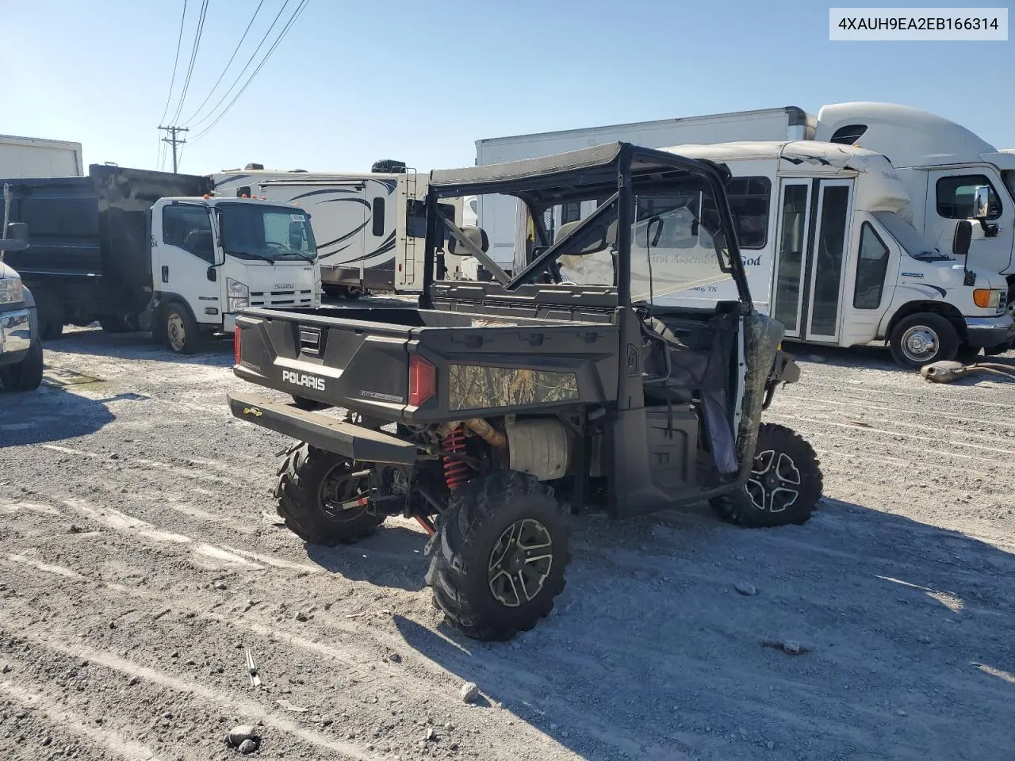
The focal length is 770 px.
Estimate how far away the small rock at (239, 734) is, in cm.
270.9
